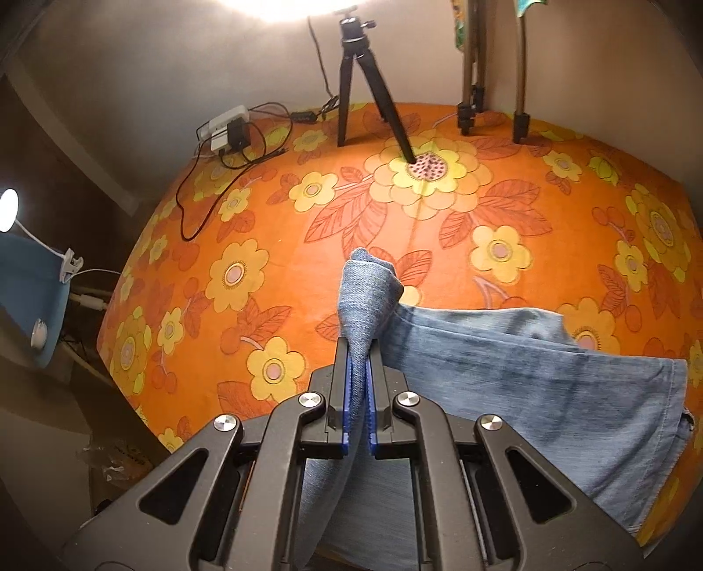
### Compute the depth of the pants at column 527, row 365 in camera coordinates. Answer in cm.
17.6

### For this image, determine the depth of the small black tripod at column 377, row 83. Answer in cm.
25.6

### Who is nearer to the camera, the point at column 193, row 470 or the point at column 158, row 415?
point at column 193, row 470

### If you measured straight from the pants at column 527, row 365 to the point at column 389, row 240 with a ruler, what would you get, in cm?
18.6

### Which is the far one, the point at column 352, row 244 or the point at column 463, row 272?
point at column 352, row 244

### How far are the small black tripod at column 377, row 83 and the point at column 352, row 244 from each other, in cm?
19.7

